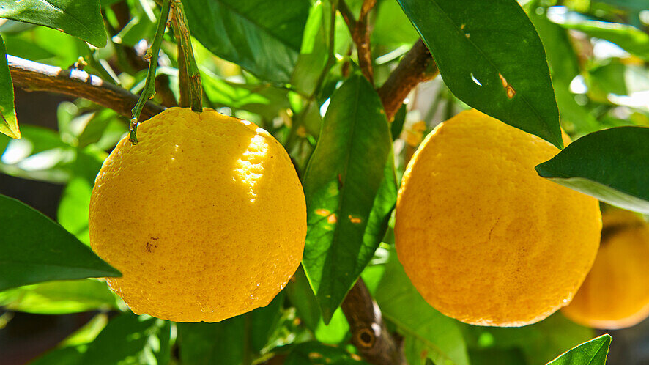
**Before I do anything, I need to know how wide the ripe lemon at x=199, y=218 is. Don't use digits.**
seven centimetres

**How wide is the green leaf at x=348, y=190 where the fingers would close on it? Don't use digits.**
three centimetres

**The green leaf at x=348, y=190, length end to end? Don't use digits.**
nine centimetres

